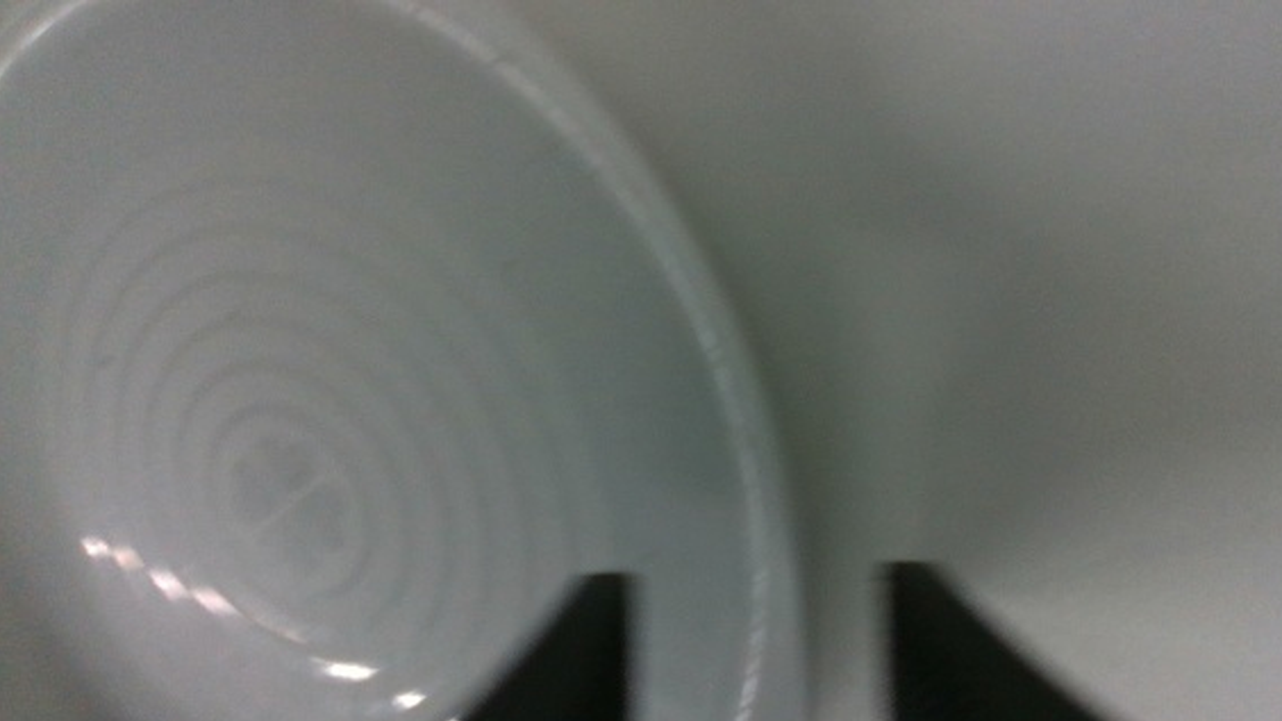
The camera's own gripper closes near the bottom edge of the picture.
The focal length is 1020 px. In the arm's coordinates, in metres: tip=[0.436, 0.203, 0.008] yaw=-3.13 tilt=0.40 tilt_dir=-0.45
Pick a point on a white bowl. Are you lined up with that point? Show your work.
White bowl: pixel (378, 405)
Spot straight below the gripper: (813, 638)
Error right in the image ≈ -0.064 m
Error up in the image ≈ 0.029 m
Image right, in the arm's axes = (cos(yaw), sin(yaw)) = (cos(-3.13), sin(-3.13)) = (-1.000, -0.012)
Image up, in the arm's axes = (-sin(yaw), cos(yaw)) = (0.012, -1.000)
Move = error right · image right + error up · image up = -0.064 · (-1.000, -0.012) + 0.029 · (0.012, -1.000) = (0.064, -0.028) m
Goal = tip + move = (0.436, 0.203) + (0.064, -0.028) = (0.500, 0.175) m
Length of the move = √(0.064² + (-0.028)²) = 0.070 m
Lined up (within 0.02 m)? 0.070 ≥ 0.02, so no
